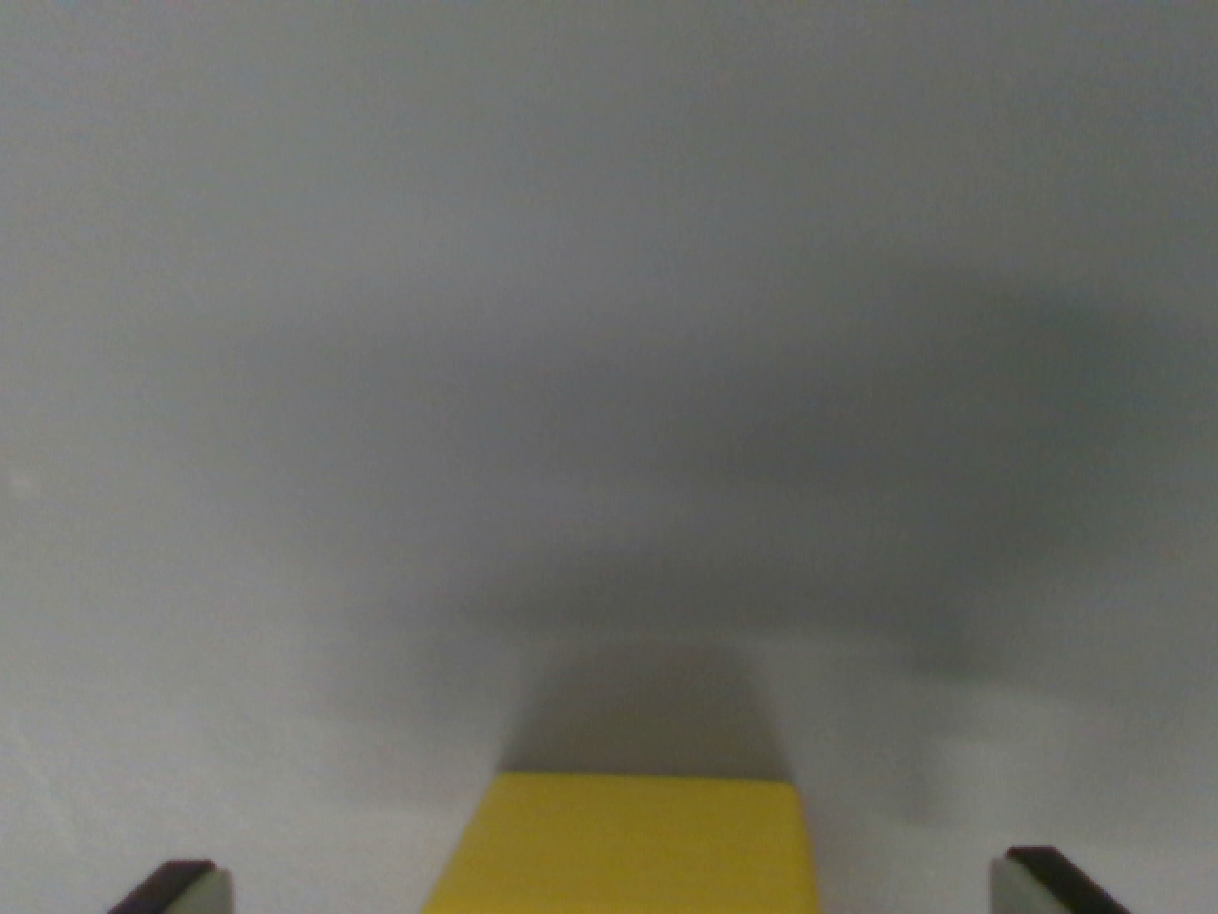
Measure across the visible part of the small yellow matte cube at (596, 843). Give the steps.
Real size ≈ 4.5 cm
Endpoints: (459, 843), (807, 843)
Size in the image = 807 - 459 = 348 px
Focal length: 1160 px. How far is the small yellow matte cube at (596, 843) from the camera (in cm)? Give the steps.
Distance from the camera = focal length · real size / size in the image = 1160 · 4.5 / 348 = 15.0 cm
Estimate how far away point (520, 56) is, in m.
0.161
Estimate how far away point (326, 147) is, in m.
0.164
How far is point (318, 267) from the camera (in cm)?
16.6
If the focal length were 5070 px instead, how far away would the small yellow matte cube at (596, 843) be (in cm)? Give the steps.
Distance from the camera = focal length · real size / size in the image = 5070 · 4.5 / 348 = 65.6 cm
